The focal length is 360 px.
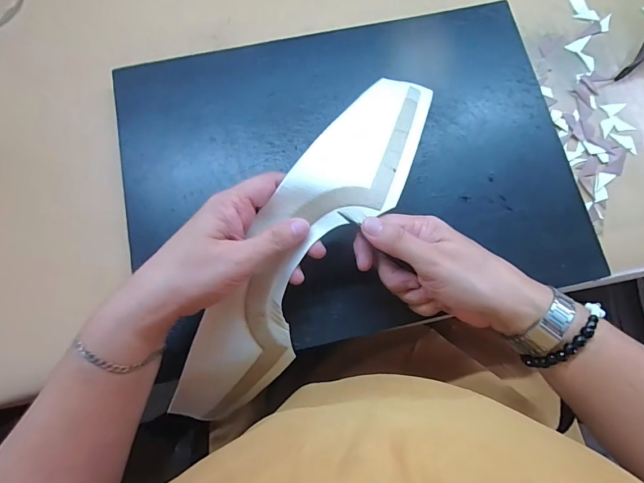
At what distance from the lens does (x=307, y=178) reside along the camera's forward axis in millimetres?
262

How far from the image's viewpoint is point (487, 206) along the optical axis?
0.324 metres

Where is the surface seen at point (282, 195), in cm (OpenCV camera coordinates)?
(-2.7, -3.3, 26.1)

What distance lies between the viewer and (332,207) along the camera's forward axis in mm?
268

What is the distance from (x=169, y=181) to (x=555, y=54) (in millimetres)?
420

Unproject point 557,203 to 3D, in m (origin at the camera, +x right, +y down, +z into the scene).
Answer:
(0.215, -0.035, 0.318)

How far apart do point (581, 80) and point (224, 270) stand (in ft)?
1.350

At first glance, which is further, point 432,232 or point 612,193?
point 612,193

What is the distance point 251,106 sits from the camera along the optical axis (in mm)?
355

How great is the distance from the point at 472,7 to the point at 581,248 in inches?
10.58

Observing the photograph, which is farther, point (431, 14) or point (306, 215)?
point (431, 14)

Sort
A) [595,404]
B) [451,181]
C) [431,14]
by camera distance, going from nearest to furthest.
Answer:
1. [595,404]
2. [451,181]
3. [431,14]

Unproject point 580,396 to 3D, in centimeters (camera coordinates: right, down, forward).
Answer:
(16.7, 10.0, 22.5)

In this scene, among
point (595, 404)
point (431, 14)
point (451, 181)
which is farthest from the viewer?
point (431, 14)

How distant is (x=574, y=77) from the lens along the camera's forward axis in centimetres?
37.1

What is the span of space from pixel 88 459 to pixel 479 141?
389 millimetres

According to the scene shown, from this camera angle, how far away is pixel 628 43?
0.373 meters

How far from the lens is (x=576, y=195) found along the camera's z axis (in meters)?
0.321

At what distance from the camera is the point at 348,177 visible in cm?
27.3

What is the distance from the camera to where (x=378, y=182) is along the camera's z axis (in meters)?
0.280

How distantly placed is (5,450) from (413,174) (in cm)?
34.7

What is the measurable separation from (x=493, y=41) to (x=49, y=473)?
49.4cm

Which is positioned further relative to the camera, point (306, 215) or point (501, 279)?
point (306, 215)
